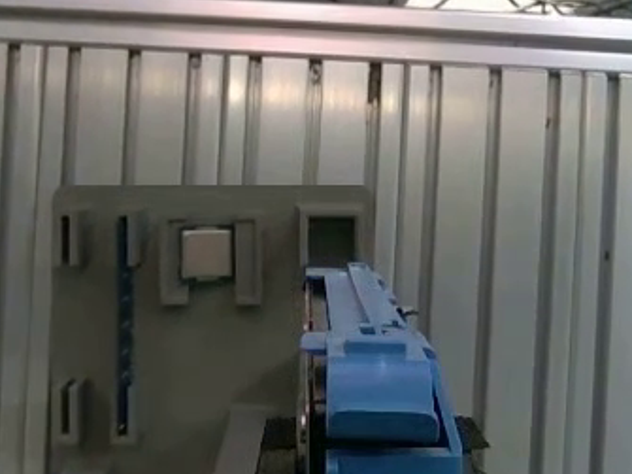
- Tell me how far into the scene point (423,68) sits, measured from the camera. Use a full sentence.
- The distance from the camera to point (423,68) is 49.1 cm.
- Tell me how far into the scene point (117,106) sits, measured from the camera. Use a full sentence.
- The distance from the camera to point (117,106) is 48.9 cm.
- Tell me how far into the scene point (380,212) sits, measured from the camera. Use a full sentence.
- The distance from the camera to point (380,212) is 49.8 cm.
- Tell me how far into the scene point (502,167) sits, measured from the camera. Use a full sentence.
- The distance from the camera to point (502,167) is 49.7 cm.
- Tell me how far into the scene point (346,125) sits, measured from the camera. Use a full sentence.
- The distance from the camera to point (346,125) is 49.3 cm.
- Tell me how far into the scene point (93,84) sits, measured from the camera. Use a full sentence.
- The distance from the camera to point (93,84) is 48.8 cm.
